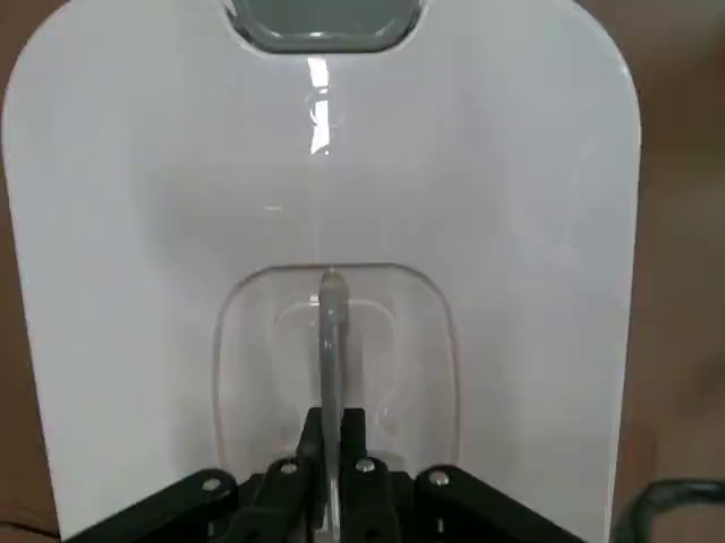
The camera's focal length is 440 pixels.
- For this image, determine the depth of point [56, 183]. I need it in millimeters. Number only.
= 152
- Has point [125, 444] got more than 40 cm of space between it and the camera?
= no
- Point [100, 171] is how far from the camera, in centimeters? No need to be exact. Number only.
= 15
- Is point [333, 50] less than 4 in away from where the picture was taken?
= no
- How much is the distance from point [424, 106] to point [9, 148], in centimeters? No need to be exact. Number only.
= 14
